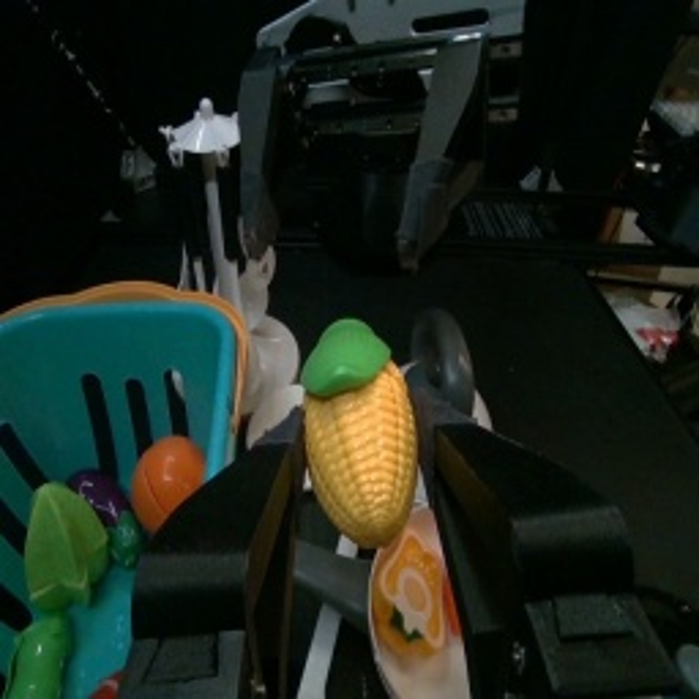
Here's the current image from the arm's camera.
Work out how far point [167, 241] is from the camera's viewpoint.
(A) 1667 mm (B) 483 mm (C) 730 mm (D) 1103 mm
C

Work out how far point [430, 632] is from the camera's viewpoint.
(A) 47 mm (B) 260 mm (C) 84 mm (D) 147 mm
B

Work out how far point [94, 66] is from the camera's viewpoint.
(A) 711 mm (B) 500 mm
A

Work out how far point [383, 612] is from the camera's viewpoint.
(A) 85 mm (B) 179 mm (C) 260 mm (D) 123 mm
C

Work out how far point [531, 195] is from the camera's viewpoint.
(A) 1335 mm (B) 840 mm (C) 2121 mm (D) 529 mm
B

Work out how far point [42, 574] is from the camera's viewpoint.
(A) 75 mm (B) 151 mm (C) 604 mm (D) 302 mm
D

